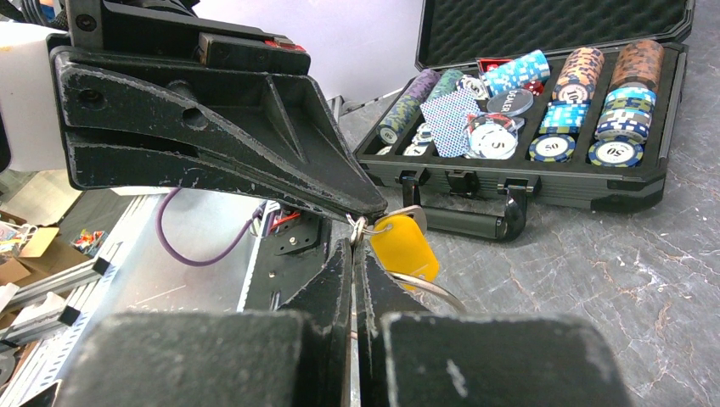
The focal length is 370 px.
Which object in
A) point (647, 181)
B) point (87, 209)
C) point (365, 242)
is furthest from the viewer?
point (87, 209)

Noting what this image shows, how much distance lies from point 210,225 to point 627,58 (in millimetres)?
635

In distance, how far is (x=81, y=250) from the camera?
286.9 cm

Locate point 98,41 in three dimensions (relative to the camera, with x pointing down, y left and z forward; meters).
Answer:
(-0.059, 0.094, 0.131)

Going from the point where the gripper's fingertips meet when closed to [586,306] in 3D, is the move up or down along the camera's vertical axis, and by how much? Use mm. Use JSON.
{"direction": "down", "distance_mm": 66}

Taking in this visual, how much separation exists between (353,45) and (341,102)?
12.1cm

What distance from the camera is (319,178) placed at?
0.478ft

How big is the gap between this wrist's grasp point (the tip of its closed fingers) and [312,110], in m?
0.07

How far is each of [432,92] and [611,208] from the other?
254 mm

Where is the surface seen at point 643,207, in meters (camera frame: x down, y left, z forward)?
(0.002, -0.241, 0.307)

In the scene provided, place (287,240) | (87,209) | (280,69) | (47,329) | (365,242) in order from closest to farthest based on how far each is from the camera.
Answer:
1. (365,242)
2. (280,69)
3. (287,240)
4. (47,329)
5. (87,209)

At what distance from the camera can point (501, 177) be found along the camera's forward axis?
0.36 metres

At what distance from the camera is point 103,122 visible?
0.13 m

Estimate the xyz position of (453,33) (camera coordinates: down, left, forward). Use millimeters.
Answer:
(-259, -145, 552)

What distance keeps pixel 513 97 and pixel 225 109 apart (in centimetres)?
36.0

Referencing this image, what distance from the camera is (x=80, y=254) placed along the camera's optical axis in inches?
101.82

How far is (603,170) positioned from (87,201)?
4581 mm

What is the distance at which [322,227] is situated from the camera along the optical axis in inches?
20.06

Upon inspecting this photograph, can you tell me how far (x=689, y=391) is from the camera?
0.775 ft

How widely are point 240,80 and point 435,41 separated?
19.22 inches

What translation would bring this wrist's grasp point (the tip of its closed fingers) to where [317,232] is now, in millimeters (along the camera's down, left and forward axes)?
(21, 54, 346)

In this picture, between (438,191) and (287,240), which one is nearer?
(438,191)

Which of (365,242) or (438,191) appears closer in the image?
(365,242)

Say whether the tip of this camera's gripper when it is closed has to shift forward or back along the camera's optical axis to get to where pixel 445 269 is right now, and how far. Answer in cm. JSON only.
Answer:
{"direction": "forward", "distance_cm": 22.9}

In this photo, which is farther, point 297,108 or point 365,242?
point 297,108

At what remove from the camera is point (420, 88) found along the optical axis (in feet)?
1.70

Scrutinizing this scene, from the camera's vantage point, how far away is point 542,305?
0.31 metres
